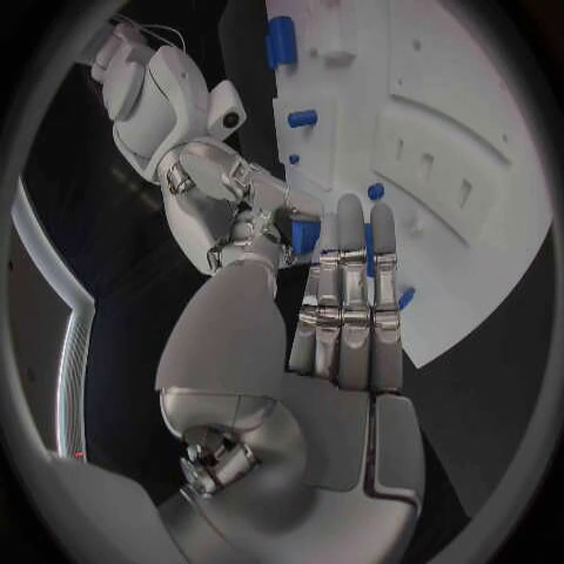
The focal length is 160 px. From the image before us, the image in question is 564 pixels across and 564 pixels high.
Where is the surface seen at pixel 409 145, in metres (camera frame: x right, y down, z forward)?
(0.103, -0.090, 0.089)

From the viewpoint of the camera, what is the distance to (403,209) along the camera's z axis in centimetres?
12.3

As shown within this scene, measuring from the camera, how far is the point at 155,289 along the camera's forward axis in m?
0.861

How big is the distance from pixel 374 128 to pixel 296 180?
0.167m

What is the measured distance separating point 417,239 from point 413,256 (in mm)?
17

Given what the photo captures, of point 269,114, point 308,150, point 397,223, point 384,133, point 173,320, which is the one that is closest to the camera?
point 384,133

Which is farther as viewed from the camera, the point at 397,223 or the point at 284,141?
the point at 284,141

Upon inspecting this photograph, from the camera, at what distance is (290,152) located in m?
0.233

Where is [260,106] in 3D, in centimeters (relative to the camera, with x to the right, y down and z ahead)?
(-5.4, -30.8, 27.0)

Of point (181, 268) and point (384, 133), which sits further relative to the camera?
point (181, 268)

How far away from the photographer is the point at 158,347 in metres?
0.642

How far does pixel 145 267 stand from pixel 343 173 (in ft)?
4.865

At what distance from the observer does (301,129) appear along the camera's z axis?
18.5cm

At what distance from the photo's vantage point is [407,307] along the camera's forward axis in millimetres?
158

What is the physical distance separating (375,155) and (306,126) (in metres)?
0.104

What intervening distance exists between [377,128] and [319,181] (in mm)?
112

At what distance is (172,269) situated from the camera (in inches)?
36.63

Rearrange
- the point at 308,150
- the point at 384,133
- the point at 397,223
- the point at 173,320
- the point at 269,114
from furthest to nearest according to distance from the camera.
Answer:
1. the point at 173,320
2. the point at 269,114
3. the point at 308,150
4. the point at 397,223
5. the point at 384,133

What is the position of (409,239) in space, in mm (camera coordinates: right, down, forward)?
(125, -33, 129)

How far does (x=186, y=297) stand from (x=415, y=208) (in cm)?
94.8

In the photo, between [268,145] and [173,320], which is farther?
[173,320]

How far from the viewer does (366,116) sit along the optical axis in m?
0.111

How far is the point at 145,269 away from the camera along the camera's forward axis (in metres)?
1.001
